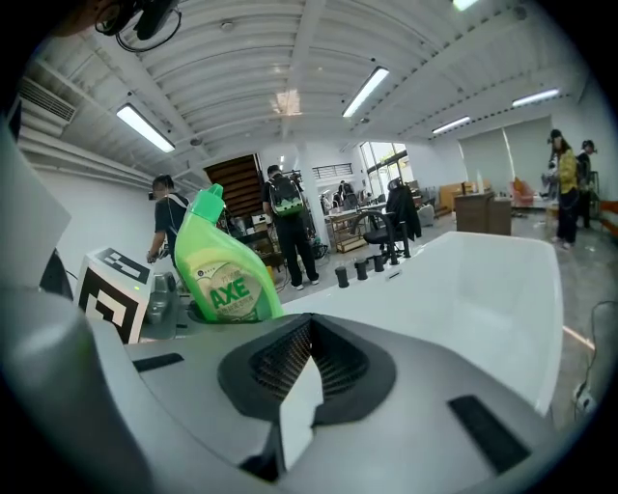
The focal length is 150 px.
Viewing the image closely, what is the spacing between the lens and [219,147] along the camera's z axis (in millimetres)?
2452

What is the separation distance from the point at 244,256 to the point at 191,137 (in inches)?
107.69

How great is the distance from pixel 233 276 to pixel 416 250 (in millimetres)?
885

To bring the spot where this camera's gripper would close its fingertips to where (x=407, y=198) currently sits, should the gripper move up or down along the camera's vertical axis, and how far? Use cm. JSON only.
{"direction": "up", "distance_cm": 57.3}

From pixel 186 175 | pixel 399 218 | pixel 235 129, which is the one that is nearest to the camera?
pixel 399 218

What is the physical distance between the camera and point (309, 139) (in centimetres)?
293.7

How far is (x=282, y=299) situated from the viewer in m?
1.71

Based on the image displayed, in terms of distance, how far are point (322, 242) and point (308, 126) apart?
8.534 feet

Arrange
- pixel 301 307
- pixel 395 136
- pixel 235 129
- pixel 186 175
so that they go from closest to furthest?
pixel 301 307 < pixel 235 129 < pixel 186 175 < pixel 395 136

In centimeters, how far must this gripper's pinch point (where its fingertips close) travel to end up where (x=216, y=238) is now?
10.0

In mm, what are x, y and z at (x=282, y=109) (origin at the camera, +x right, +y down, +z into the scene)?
(-495, -2279, 1952)

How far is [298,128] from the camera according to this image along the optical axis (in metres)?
2.71

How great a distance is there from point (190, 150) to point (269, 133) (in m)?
1.67

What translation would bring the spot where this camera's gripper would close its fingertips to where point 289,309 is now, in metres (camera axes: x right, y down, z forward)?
(-0.080, 0.209, 0.434)

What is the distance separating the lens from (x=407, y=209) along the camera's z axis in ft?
4.96

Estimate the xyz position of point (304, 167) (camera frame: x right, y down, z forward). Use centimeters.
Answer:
(-14.7, -164.1, 296.6)

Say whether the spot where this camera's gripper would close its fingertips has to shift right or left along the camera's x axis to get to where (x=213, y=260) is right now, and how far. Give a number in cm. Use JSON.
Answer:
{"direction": "left", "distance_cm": 8.2}

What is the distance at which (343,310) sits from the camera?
512mm

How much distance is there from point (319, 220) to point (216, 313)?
3.03 meters

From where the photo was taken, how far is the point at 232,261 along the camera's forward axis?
0.12m

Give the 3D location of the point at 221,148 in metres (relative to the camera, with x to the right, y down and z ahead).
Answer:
(-1.890, -1.994, 2.467)

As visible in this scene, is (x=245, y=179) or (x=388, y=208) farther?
(x=245, y=179)

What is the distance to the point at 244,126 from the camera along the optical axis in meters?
2.17

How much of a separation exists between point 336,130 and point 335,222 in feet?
7.76

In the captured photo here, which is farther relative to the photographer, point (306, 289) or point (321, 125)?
point (321, 125)

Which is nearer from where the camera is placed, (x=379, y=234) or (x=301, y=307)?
(x=301, y=307)

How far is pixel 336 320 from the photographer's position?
0.09 metres
